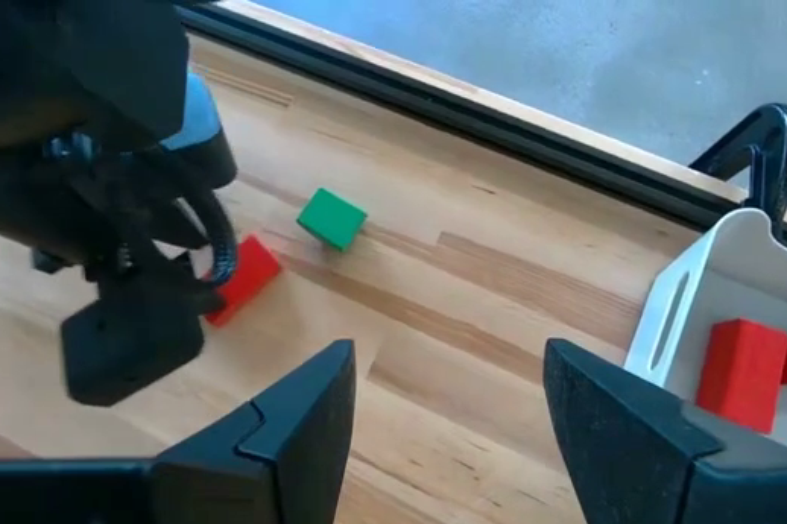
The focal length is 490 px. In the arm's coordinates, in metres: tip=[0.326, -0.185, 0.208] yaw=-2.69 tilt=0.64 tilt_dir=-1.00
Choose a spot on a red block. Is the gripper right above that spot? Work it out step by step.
Red block: pixel (742, 372)
Going straight down, the gripper lands at: (453, 394)
Offset right in the picture: about 0.171 m
Offset up in the picture: about 0.011 m
Picture right, in the arm's axes = (cos(yaw), sin(yaw)) = (cos(-2.69), sin(-2.69)) = (-0.900, -0.436)
Picture up, in the arm's axes = (-sin(yaw), cos(yaw)) = (0.436, -0.900)
Move = offset right * picture right + offset up * picture up = 0.171 * (-0.900, -0.436) + 0.011 * (0.436, -0.900) = (-0.149, -0.084) m
Goal = tip + move = (0.326, -0.185) + (-0.149, -0.084) = (0.177, -0.269) m
Length of the move = sqrt((-0.149)^2 + (-0.084)^2) = 0.171 m
Lined up (within 0.02 m)? 0.171 >= 0.02, so no
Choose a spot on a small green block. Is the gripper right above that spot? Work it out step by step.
Small green block: pixel (330, 217)
Going straight down, the gripper lands at: (453, 394)
Offset right in the picture: about -0.081 m
Offset up in the picture: about 0.114 m
Picture right, in the arm's axes = (cos(yaw), sin(yaw)) = (cos(-2.69), sin(-2.69)) = (-0.900, -0.436)
Picture up, in the arm's axes = (-sin(yaw), cos(yaw)) = (0.436, -0.900)
Move = offset right * picture right + offset up * picture up = -0.081 * (-0.900, -0.436) + 0.114 * (0.436, -0.900) = (0.123, -0.067) m
Goal = tip + move = (0.326, -0.185) + (0.123, -0.067) = (0.449, -0.252) m
Length of the move = sqrt(0.123^2 + (-0.067)^2) = 0.140 m
Lined up (within 0.02 m)? 0.140 >= 0.02, so no
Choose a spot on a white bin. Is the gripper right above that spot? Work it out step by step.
White bin: pixel (736, 278)
Going straight down, the gripper lands at: (453, 394)
Offset right in the picture: about 0.190 m
Offset up in the picture: about 0.075 m
Picture right, in the arm's axes = (cos(yaw), sin(yaw)) = (cos(-2.69), sin(-2.69)) = (-0.900, -0.436)
Picture up, in the arm's axes = (-sin(yaw), cos(yaw)) = (0.436, -0.900)
Move = offset right * picture right + offset up * picture up = 0.190 * (-0.900, -0.436) + 0.075 * (0.436, -0.900) = (-0.138, -0.150) m
Goal = tip + move = (0.326, -0.185) + (-0.138, -0.150) = (0.188, -0.335) m
Length of the move = sqrt((-0.138)^2 + (-0.150)^2) = 0.204 m
Lined up (within 0.02 m)? 0.204 >= 0.02, so no
